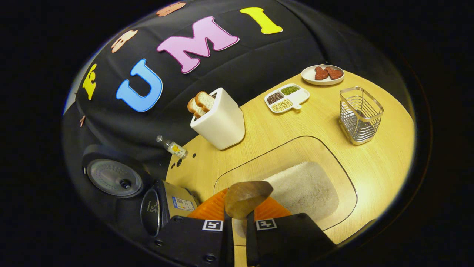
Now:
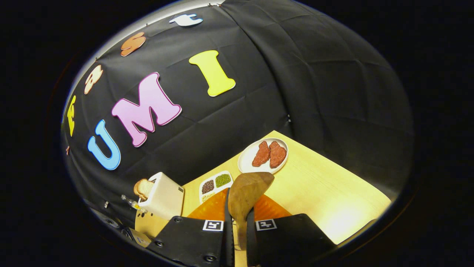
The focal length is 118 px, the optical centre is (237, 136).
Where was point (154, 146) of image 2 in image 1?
[206, 71]
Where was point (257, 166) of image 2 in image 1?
[320, 80]
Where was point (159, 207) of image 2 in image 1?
[224, 119]
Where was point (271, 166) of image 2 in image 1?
[332, 79]
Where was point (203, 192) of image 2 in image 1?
[271, 102]
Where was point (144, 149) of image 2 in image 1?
[194, 75]
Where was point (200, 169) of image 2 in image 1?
[253, 96]
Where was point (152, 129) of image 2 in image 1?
[207, 55]
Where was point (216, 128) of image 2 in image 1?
[270, 58]
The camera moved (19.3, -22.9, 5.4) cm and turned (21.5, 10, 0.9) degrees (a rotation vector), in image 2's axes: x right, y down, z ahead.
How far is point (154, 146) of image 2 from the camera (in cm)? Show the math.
Same point in image 1: (206, 71)
Lens distortion: too large to triangulate
Depth ≈ 52.6 cm
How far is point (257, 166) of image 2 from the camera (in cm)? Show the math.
Same point in image 1: (320, 80)
Lens distortion: too large to triangulate
Depth ≈ 42.5 cm
